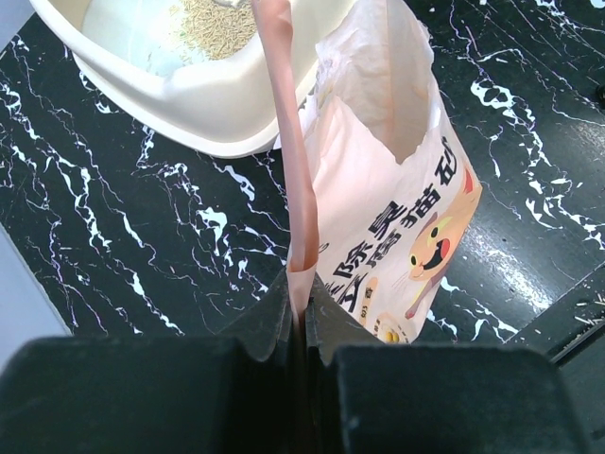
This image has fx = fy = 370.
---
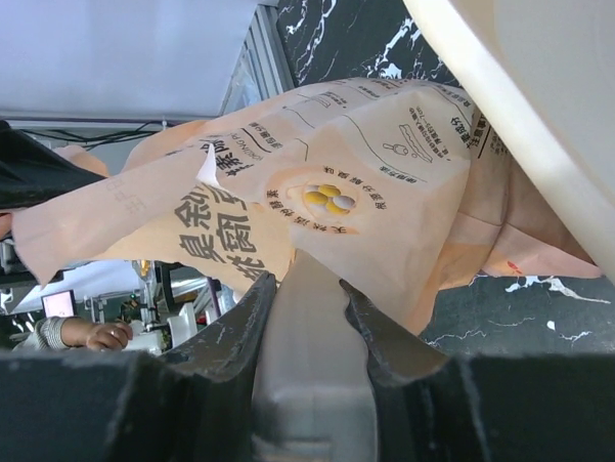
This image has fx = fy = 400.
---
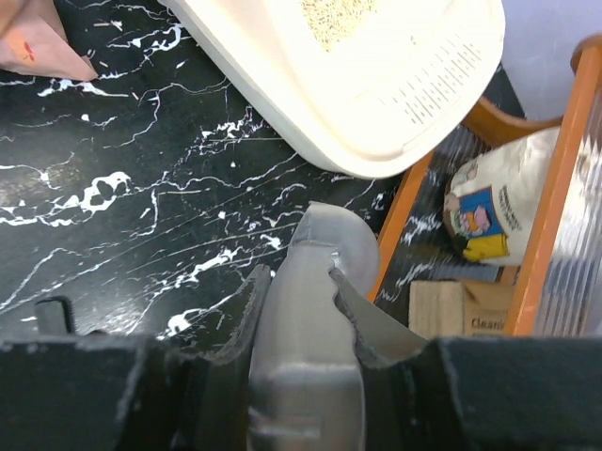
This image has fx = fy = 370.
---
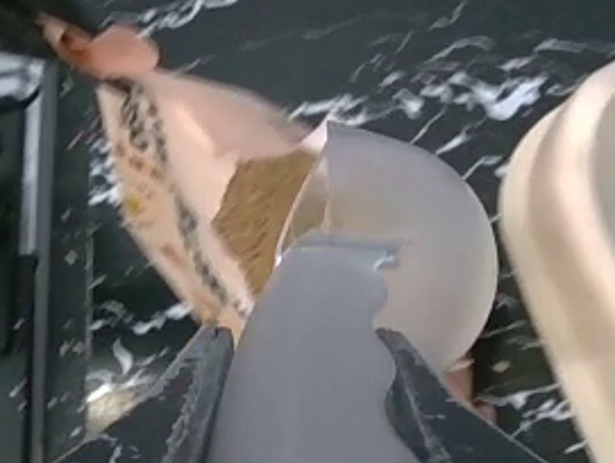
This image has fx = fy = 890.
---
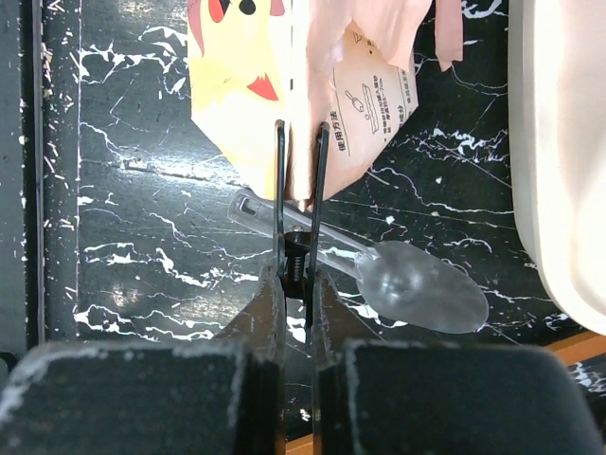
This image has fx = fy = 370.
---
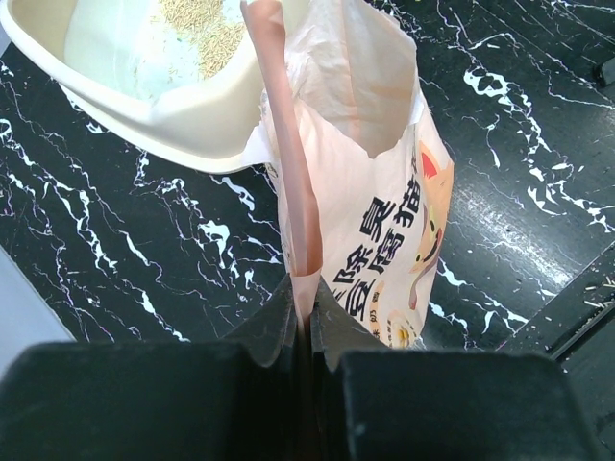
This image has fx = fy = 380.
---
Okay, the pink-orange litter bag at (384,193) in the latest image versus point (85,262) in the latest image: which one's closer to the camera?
The pink-orange litter bag at (384,193) in the latest image

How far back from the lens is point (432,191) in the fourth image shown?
About 7.3 in

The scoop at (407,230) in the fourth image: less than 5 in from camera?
No

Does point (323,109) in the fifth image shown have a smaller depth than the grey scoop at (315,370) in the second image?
No

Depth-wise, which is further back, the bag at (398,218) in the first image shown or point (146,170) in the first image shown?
Point (146,170) in the first image shown

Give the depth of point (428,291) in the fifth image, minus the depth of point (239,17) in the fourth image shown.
-13.5 in

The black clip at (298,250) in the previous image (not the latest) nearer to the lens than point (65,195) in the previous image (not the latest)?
Yes

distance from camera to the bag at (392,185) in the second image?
About 6.8 in

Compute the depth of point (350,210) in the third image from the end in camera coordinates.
About 6.7 in

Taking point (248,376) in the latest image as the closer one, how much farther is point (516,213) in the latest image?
About 12.2 in

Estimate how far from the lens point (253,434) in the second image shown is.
About 2.9 in

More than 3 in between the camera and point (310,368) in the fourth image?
Yes

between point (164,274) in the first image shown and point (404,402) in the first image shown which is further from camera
Point (164,274) in the first image shown

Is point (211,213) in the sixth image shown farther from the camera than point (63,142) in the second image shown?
No

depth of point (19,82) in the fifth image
About 11.2 in

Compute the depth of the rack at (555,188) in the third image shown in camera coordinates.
About 10.9 in

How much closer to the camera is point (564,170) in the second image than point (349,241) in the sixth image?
3.1 in

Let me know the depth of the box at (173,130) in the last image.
About 11.4 in

